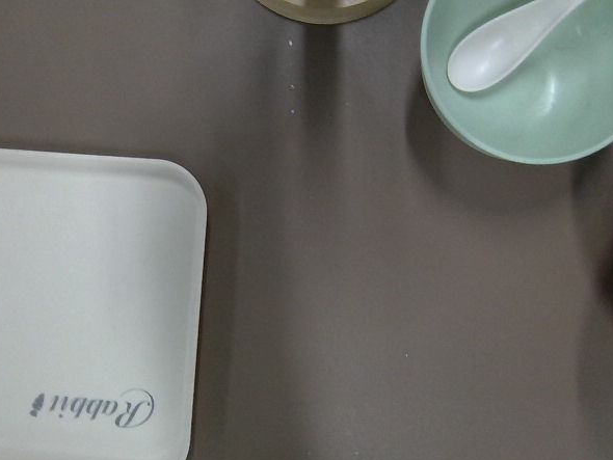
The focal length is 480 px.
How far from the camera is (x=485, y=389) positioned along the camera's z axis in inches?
12.83

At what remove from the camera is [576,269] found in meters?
0.325

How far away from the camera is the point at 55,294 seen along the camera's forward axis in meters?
0.337

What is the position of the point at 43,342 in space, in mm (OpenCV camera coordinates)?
(-186, 79, 336)

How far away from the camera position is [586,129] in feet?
0.934

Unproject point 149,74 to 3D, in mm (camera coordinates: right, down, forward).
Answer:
(-111, -109, 337)

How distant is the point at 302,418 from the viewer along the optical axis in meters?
0.330

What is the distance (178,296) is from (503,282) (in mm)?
223

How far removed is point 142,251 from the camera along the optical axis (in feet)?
1.099

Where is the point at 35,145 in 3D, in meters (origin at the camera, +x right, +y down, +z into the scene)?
(-0.192, -0.060, 0.339)

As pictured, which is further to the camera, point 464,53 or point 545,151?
point 464,53

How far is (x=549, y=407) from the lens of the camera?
324mm

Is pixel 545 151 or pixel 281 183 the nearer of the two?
pixel 545 151

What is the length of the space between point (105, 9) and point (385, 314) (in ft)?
0.953

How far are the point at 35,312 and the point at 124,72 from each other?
0.180 metres

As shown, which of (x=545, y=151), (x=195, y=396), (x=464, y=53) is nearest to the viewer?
(x=545, y=151)

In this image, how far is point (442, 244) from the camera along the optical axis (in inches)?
12.92

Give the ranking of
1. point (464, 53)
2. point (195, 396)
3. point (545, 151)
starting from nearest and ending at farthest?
point (545, 151)
point (464, 53)
point (195, 396)

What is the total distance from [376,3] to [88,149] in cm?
22.3

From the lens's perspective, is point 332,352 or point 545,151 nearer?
point 545,151

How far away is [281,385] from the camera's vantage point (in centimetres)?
33.1

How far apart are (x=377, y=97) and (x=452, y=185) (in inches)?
3.12

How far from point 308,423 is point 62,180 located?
0.241 m
